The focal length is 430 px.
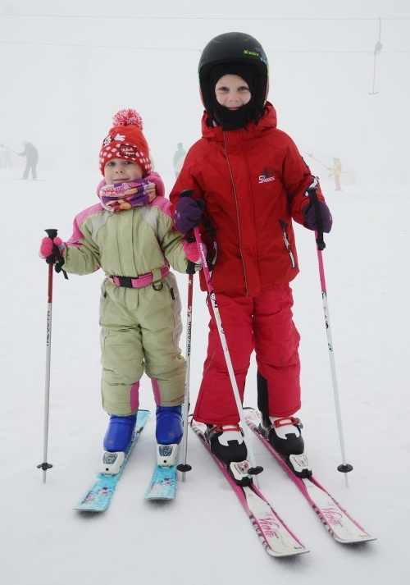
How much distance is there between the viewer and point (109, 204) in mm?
2455

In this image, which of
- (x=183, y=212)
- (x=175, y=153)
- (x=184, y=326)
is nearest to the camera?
(x=183, y=212)

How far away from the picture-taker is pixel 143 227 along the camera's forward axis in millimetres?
2490

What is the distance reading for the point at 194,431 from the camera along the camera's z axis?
294 cm

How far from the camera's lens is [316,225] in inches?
89.4

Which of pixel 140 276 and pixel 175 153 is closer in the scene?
pixel 140 276

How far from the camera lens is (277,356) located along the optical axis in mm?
2549

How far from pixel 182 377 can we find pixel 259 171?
1.32m

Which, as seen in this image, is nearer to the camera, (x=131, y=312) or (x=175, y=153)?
(x=131, y=312)

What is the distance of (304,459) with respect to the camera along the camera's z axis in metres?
2.40

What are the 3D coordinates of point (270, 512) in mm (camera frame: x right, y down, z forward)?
(310, 1046, 2066)

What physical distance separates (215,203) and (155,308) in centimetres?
70

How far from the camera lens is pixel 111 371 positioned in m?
2.60

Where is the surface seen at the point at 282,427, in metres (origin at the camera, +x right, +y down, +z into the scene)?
(0.46, 0.79, 2.56)

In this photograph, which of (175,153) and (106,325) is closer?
(106,325)

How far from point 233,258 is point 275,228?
11.5 inches

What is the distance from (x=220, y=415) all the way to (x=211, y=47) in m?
2.04

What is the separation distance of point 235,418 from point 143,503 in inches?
26.9

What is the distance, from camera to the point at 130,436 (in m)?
2.63

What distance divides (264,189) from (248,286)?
1.77 feet

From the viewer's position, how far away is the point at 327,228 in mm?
2297

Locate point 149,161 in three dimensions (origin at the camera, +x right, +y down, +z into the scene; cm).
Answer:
(-33, -79, 262)

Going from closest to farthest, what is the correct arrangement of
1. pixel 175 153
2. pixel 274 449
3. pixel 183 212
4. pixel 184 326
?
pixel 183 212 → pixel 274 449 → pixel 184 326 → pixel 175 153
